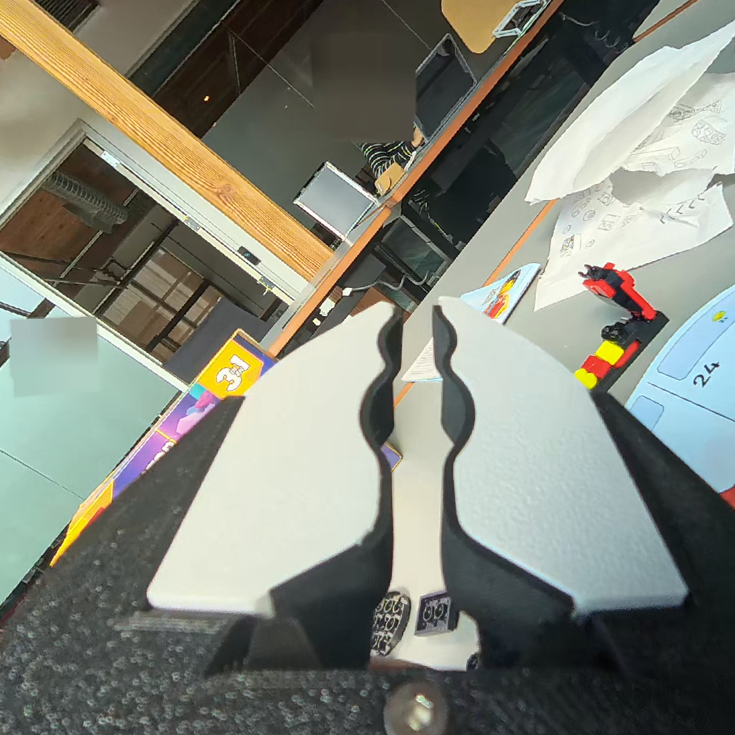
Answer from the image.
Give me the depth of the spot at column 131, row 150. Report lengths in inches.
The camera is 142.0 in from the spot at column 131, row 150.
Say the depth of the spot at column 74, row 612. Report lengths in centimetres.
The depth is 6.6 cm.
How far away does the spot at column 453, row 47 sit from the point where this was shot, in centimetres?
Close to 197.3 cm.
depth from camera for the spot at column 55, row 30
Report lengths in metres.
Roughly 2.269 m from the viewpoint.
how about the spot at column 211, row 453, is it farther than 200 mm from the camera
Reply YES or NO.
NO.
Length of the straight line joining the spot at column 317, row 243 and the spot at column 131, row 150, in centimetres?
~185.0 cm
